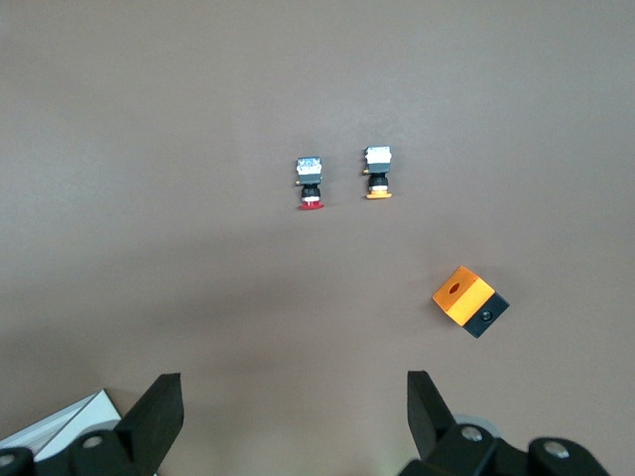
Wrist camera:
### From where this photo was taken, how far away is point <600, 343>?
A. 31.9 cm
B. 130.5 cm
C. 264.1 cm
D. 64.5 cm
D

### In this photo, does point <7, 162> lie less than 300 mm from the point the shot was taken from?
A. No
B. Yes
A

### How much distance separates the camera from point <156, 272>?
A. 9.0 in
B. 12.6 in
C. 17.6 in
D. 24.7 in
D

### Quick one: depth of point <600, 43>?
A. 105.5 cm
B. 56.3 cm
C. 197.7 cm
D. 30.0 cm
B

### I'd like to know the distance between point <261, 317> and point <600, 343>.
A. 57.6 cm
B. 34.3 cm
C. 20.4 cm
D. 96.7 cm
A

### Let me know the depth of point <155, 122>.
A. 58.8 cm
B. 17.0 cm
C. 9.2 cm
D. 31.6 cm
A

